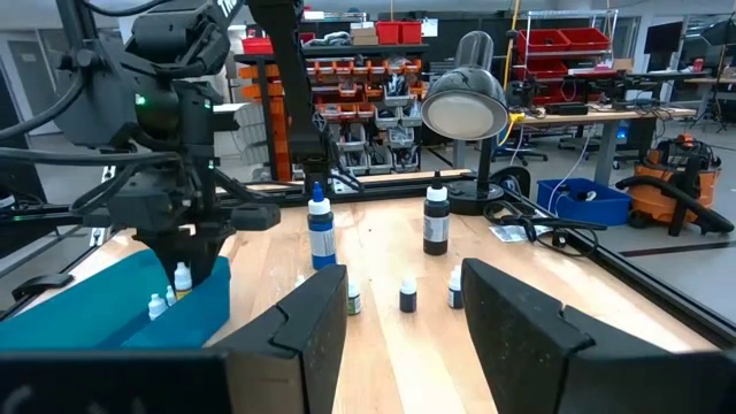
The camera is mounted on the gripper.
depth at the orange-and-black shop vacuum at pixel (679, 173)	221.6 cm
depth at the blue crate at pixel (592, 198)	239.4 cm
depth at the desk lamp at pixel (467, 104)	52.9 cm
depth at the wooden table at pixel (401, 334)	38.2 cm
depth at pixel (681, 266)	192.4 cm
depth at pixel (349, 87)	231.0 cm
